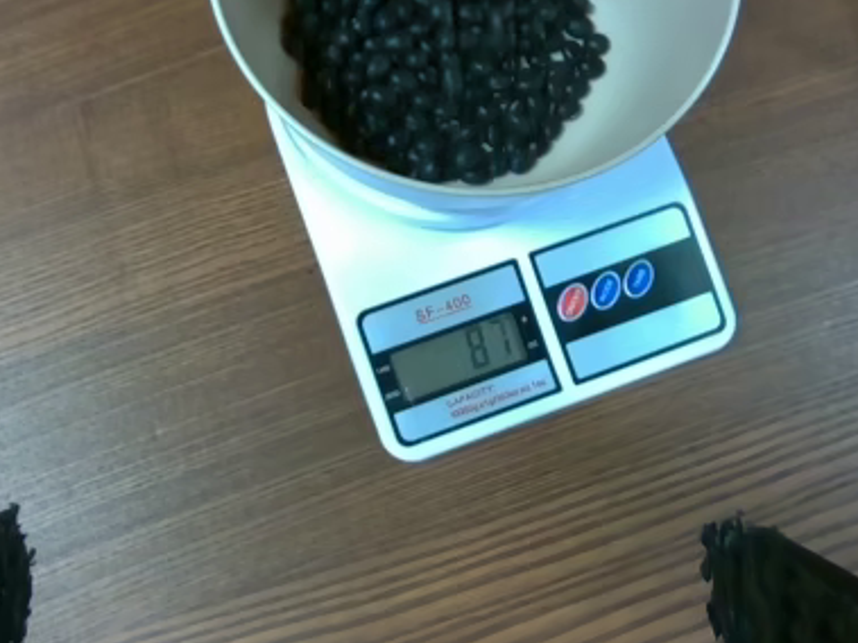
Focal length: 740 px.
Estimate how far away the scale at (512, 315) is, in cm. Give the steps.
Actual span ≈ 15.1 cm
Edge pixels: (330, 292), (680, 170)
Span in pixels = √((680 − 330)² + (292 − 170)²) = 371 px
Distance = focal length × actual span ÷ span in pixels = 740 × 15.1 ÷ 371 = 30.1 cm
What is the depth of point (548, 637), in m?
0.290
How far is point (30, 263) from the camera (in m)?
0.310
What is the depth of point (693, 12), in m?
0.241
